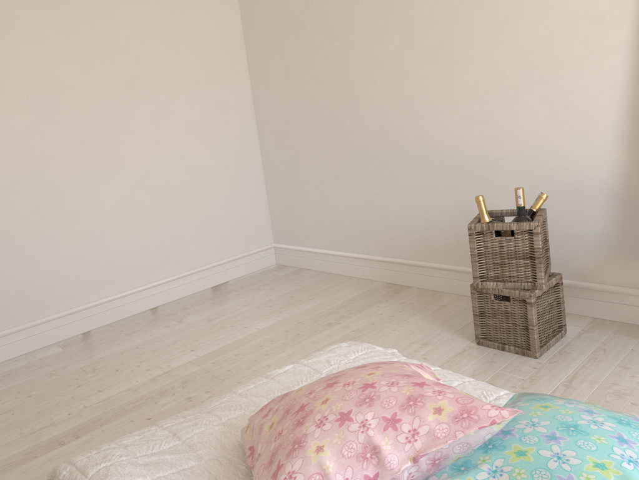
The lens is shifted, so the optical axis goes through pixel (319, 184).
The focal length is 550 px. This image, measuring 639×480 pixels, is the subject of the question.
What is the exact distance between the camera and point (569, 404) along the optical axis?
2.40ft

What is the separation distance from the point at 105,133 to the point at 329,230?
152cm

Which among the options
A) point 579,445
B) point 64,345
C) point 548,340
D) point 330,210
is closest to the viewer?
point 579,445

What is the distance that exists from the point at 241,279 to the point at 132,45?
1693 millimetres

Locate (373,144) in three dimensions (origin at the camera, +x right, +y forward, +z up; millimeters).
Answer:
(318, 3244, 234)

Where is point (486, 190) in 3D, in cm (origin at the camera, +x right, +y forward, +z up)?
(84, 276, -3)

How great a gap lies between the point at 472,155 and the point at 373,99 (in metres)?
0.70

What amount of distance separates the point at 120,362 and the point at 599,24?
263cm

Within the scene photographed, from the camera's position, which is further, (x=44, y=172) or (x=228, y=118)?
(x=228, y=118)

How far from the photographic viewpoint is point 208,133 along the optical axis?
12.3 ft

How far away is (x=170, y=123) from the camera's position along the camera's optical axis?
3564mm

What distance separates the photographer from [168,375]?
2453mm

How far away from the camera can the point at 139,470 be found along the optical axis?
0.86 meters

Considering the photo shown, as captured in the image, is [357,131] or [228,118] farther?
[228,118]

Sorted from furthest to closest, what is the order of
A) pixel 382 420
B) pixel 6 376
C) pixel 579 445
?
pixel 6 376 > pixel 382 420 > pixel 579 445

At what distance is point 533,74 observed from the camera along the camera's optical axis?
2.48m

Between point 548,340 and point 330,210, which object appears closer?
point 548,340

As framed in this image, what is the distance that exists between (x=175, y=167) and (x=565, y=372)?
254cm

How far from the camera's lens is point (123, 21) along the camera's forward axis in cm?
335

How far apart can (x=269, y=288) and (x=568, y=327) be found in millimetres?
1815

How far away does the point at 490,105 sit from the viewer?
8.72 feet

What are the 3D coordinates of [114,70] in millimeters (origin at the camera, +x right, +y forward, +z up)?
(-1233, 3313, 682)

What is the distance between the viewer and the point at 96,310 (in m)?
3.23
